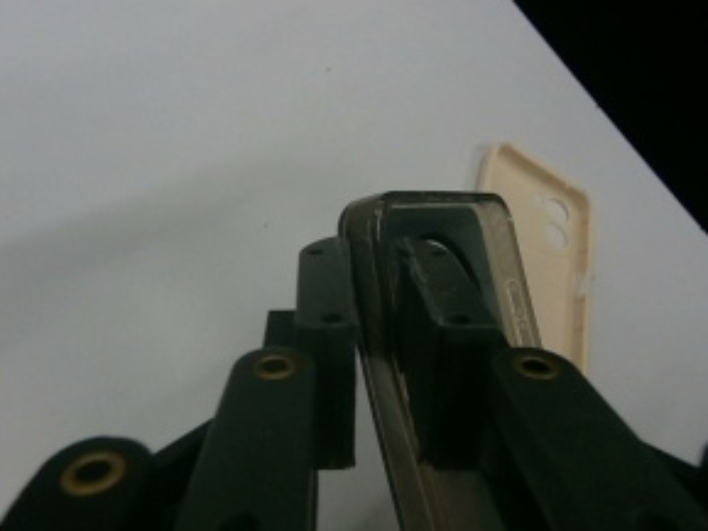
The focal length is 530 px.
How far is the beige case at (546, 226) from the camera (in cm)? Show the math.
True size ≈ 11.9 cm
Opposite edges: (514, 147), (589, 330)
Size in pixels = sqrt((589 - 514)^2 + (330 - 147)^2) = 198 px
Distance from the camera = focal length * true size / size in pixels = 530 * 11.9 / 198 = 31.9 cm
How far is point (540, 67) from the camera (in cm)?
41.4
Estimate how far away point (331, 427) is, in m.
0.080
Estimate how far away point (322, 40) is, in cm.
31.8
